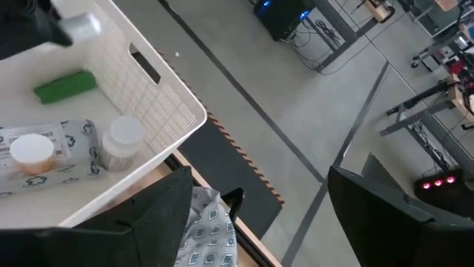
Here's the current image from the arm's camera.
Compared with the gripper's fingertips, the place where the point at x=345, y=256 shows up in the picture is lower.
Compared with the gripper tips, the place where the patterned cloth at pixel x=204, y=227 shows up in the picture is lower.
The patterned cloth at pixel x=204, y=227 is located 14.4 in from the end effector's fingertips.
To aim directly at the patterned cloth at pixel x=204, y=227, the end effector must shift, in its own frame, down.
